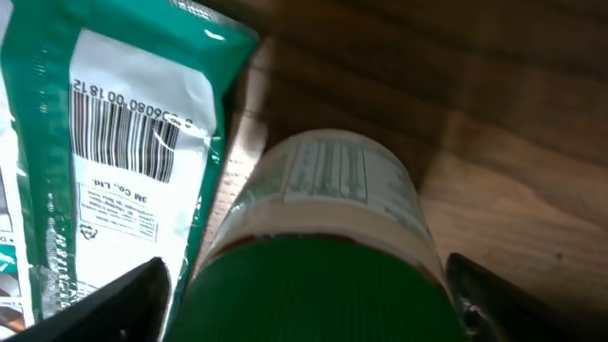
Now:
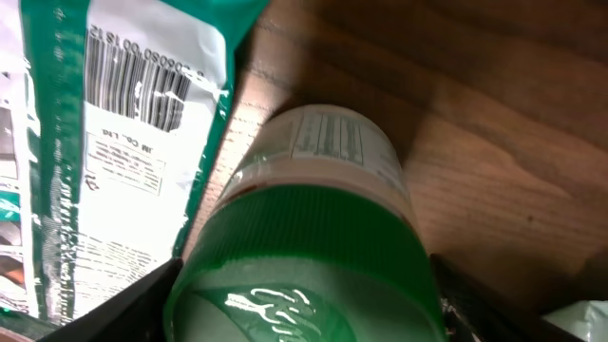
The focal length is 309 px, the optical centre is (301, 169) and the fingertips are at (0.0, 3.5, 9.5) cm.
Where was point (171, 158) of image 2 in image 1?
[165, 205]
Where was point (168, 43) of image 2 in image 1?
[154, 92]
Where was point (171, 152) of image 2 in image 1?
[165, 200]
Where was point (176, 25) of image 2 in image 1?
[160, 73]
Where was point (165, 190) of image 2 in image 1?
[162, 237]
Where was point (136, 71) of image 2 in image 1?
[122, 122]
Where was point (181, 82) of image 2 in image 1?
[170, 130]
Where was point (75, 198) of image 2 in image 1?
[71, 247]
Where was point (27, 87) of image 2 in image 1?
[14, 143]
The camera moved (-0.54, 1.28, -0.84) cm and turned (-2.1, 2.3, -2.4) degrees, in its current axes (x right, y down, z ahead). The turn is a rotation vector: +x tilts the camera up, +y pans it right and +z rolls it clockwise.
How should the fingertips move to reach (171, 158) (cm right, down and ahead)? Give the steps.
In image 1: (165, 205)
Lens distortion: small
Corrected for the turn = (165, 205) rotated by (2.1, -2.3, 2.4) degrees = (149, 188)
Parallax in y = 188 - 158 = 30 px
Pixels from centre = 188 - 169 = 19 px
Depth = (focal length * move down - pixels from centre * move ahead) / parallax = (309 * 1.28 - 19 * (-0.84)) / 30 = (395.52 - (-15.96)) / 30 = 411.48 / 30 = 13.7 cm
Right of the camera = (x - centre x) * depth / focal length = (171 - 301) * 13.7 / 309 = -5.8 cm
Down from the camera = (y - centre y) * depth / focal length = (158 - 169) * 13.7 / 309 = -0.5 cm
From the fingertips = (right, down, depth) - fingertips = (-5.8, -0.5, 13.7) - (0.0, 3.5, 9.5) = (-5.8, -4.0, 4.2) cm
Between the fingers? no
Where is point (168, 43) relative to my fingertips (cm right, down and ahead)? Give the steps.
In image 1: (154, 92)
Lens distortion: small
Corrected for the turn = (154, 92) rotated by (2.1, -2.3, 2.4) degrees = (141, 72)
Parallax in y = 72 - 43 = 29 px
Pixels from centre = 72 - 169 = -97 px
Depth = (focal length * move down - pixels from centre * move ahead) / parallax = (309 * 1.28 - (-97) * (-0.84)) / 29 = (395.52 - 81.48) / 29 = 314.04 / 29 = 10.8 cm
Right of the camera = (x - centre x) * depth / focal length = (168 - 301) * 10.8 / 309 = -4.6 cm
Down from the camera = (y - centre y) * depth / focal length = (43 - 169) * 10.8 / 309 = -4.4 cm
From the fingertips = (right, down, depth) - fingertips = (-4.6, -4.4, 10.8) - (0.0, 3.5, 9.5) = (-4.6, -7.9, 1.3) cm
Between the fingers? no
